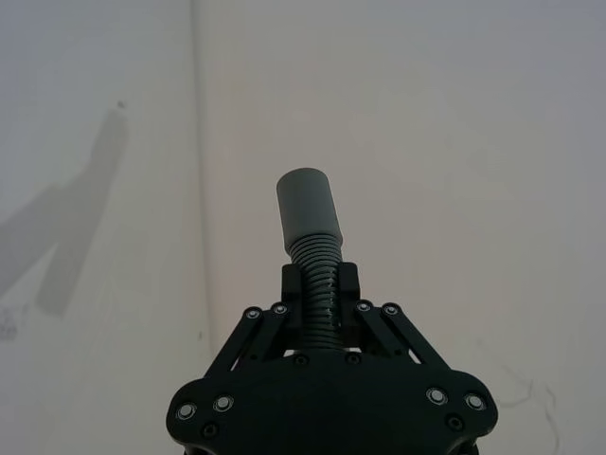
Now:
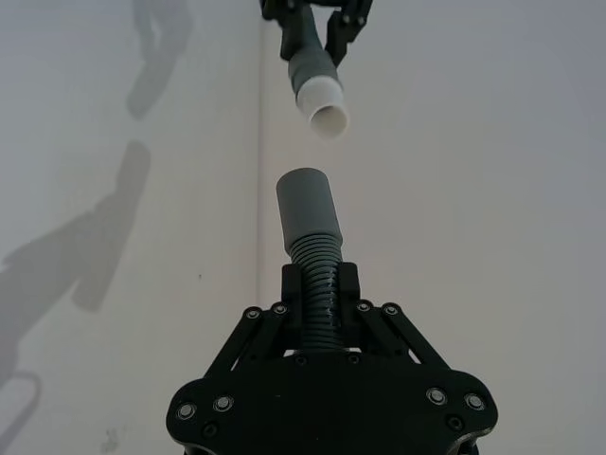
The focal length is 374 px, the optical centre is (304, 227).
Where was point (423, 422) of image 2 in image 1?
on the gripper
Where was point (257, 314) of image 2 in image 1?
on the gripper
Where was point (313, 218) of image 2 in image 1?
moved
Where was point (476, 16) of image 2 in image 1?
out of view
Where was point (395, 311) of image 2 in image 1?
on the gripper
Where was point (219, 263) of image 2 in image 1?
[154, 78]
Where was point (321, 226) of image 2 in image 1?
moved
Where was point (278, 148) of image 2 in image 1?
out of view
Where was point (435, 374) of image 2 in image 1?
on the gripper
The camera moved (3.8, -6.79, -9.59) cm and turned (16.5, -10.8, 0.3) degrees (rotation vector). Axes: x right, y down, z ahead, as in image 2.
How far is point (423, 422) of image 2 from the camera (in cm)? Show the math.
Same point in image 1: it moves with the camera, so can't triangulate
Depth by eye ≈ 9.4 cm
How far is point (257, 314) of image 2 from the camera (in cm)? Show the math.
Same point in image 1: it moves with the camera, so can't triangulate
Depth by eye ≈ 15.0 cm
